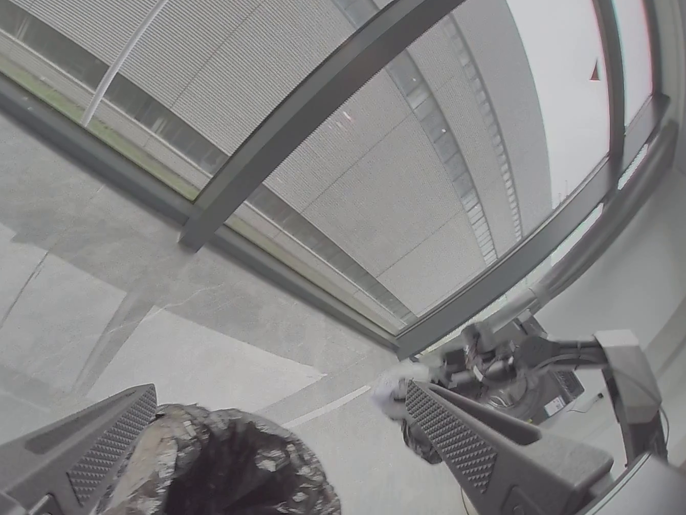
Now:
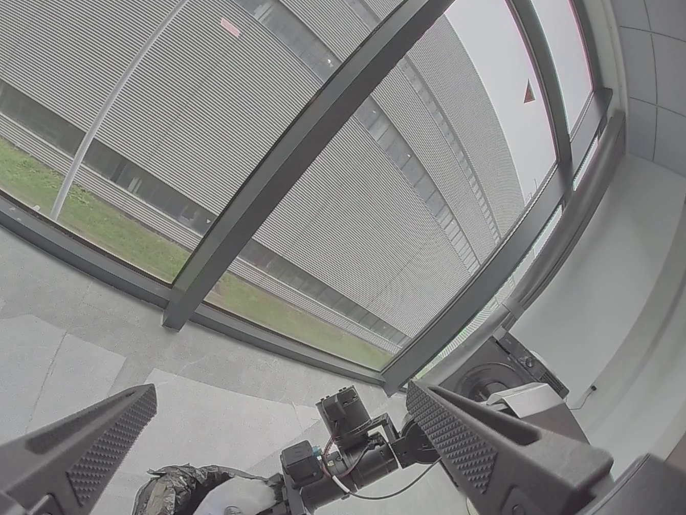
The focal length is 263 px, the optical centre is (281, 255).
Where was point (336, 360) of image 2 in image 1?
[356, 315]
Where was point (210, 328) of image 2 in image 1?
[230, 255]
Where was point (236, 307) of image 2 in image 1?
[257, 240]
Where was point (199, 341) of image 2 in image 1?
[217, 266]
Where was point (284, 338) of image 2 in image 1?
[306, 280]
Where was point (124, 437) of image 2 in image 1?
on the gripper
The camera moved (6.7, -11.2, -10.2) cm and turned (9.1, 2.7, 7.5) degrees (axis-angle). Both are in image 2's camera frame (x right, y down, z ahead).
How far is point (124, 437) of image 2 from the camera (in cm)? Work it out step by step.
Match in image 1: it moves with the camera, so can't triangulate
Estimated depth ≈ 6.7 cm
